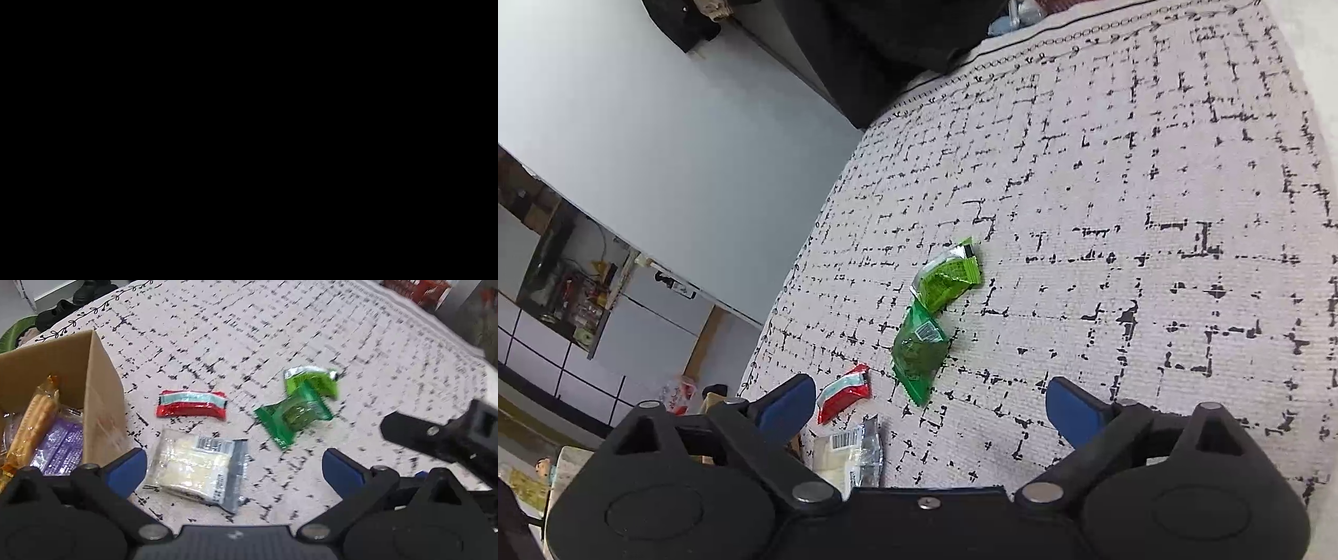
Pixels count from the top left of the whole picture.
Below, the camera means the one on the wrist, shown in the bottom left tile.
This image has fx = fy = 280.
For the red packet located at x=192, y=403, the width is 0.027 meters.
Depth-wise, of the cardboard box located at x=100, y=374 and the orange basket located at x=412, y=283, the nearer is the cardboard box.
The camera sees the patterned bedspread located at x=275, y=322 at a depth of 0.401 meters.
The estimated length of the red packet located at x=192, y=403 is 0.073 meters.
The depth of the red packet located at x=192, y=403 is 0.283 meters.
